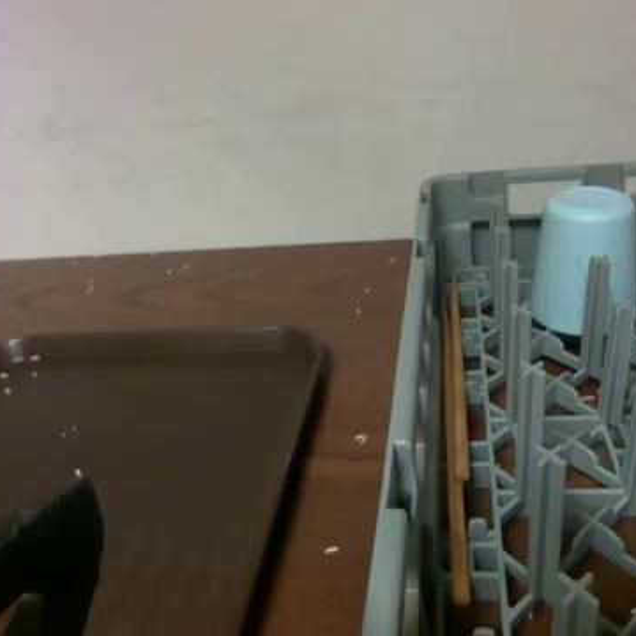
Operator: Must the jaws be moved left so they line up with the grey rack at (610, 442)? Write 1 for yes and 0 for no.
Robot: 0
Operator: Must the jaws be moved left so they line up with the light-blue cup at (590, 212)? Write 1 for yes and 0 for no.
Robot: 0
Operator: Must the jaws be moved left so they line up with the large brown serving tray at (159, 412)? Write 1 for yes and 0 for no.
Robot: 1
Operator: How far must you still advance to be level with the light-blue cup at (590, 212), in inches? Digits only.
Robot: 11.0
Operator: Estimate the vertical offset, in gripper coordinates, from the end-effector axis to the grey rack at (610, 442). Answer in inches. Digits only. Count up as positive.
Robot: -4.8
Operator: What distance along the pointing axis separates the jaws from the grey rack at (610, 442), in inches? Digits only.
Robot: 7.3
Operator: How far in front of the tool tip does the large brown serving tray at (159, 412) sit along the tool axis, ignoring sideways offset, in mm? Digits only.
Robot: 259
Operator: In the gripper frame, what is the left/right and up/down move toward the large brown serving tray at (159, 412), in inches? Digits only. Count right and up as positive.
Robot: [-6.6, -6.1]
